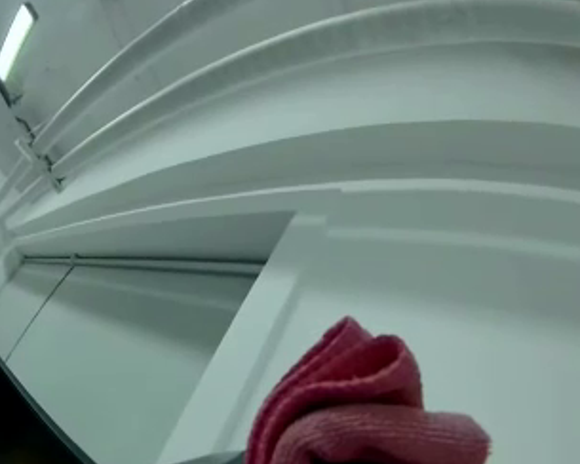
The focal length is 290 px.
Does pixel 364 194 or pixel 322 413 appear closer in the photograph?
pixel 322 413

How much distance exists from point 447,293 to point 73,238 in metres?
1.92

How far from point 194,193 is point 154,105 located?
35.2cm

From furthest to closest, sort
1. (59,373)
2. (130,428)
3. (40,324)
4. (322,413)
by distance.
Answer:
(40,324)
(59,373)
(130,428)
(322,413)

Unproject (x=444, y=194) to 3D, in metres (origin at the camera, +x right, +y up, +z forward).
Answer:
(0.360, 0.100, 0.659)

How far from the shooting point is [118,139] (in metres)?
1.15

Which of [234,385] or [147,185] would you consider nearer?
[234,385]

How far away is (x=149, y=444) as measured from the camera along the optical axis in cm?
57.0

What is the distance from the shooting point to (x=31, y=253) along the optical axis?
2360mm

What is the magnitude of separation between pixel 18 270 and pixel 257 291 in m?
3.46

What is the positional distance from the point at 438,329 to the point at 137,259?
1.33m

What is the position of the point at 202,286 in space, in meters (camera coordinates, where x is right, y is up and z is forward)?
(-0.318, -0.188, 0.999)

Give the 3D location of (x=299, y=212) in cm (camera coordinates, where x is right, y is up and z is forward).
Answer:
(2.4, 5.1, 73.6)

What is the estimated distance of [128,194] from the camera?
4.325ft

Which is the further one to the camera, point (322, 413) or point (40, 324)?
point (40, 324)

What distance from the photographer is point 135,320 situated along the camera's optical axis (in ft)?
3.25

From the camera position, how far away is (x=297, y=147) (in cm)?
87.1

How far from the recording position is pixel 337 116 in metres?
0.85

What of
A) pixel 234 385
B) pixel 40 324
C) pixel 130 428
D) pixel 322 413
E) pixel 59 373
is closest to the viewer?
pixel 322 413

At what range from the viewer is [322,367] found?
0.285ft

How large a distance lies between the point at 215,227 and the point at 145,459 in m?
0.72

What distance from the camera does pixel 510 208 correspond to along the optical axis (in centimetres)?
56.9

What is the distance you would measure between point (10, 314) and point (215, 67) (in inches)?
96.30
